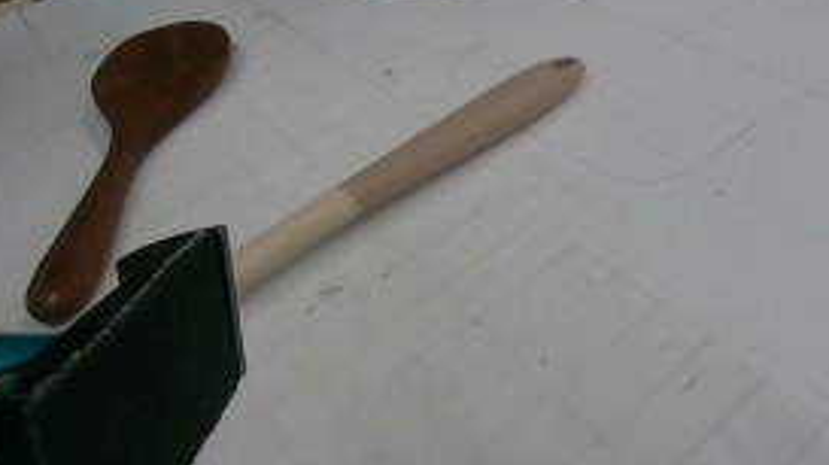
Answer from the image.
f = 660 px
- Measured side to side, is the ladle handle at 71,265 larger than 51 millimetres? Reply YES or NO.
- NO
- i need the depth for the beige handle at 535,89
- 288 millimetres
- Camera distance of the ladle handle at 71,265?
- 252 millimetres
